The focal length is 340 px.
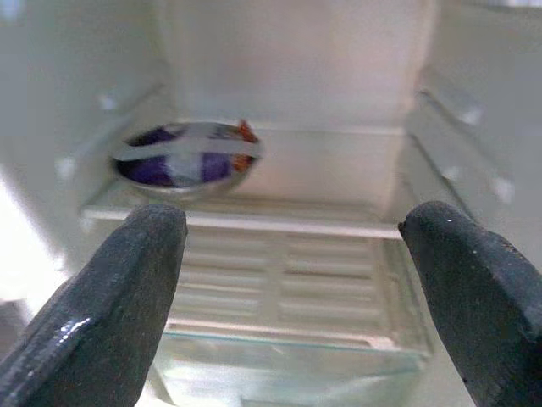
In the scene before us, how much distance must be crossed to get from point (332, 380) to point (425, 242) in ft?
1.456

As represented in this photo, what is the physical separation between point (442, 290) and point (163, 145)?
0.352 m

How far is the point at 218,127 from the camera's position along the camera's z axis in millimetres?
430

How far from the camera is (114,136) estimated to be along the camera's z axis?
1.282 ft

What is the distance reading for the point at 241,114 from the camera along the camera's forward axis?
1.704ft

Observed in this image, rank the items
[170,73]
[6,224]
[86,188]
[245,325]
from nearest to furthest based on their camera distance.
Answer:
[6,224], [86,188], [245,325], [170,73]

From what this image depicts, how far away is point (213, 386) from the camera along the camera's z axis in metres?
0.506

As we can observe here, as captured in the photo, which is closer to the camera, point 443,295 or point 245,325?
point 443,295

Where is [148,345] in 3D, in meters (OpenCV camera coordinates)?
(-0.027, 0.032, 0.075)

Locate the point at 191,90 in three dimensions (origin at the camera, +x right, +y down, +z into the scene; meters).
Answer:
(-0.117, -0.164, 0.510)

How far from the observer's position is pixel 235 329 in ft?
1.359

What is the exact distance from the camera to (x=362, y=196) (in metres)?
0.577

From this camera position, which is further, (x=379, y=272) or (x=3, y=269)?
(x=379, y=272)

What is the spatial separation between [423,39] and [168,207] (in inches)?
18.08

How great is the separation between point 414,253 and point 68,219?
0.327 metres

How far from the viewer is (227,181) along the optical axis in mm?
343

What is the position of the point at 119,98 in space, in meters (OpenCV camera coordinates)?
(-0.175, -0.118, 0.397)

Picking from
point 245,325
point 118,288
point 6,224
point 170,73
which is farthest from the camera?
point 170,73

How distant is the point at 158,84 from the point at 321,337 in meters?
0.402

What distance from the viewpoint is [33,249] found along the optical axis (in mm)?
288

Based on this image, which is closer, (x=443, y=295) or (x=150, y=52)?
(x=443, y=295)

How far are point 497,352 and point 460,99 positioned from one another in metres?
0.362

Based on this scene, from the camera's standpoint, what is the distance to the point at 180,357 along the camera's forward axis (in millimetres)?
461
